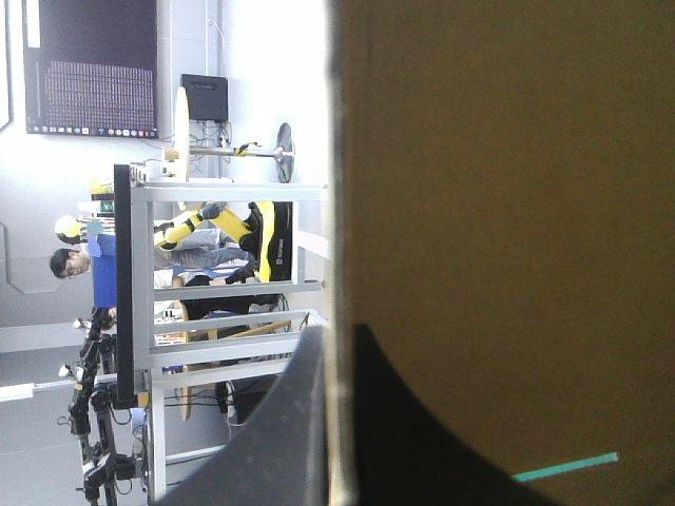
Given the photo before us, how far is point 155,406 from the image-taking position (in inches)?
78.99

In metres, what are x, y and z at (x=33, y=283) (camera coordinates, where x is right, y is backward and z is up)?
(-2.925, -5.139, -0.548)

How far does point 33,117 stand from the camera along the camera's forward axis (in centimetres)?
516.0

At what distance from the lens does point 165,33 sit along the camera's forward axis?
18.324ft

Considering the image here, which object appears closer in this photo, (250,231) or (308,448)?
(308,448)

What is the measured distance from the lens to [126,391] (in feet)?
6.267

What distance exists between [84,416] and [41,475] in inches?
83.63

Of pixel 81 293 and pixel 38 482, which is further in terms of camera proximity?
pixel 81 293

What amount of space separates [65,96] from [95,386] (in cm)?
406.9

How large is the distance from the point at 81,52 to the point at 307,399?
6072 millimetres

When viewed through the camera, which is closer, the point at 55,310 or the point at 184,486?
the point at 184,486

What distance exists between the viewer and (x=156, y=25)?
5.546 metres

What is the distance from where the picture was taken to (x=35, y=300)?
5.137 m

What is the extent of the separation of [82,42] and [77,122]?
2.659ft

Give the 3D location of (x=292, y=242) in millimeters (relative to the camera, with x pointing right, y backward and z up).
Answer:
(-282, -3615, -112)

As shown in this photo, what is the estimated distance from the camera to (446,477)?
6.3 cm

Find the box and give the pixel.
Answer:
(495, 211)

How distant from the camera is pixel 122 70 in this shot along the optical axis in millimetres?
5427
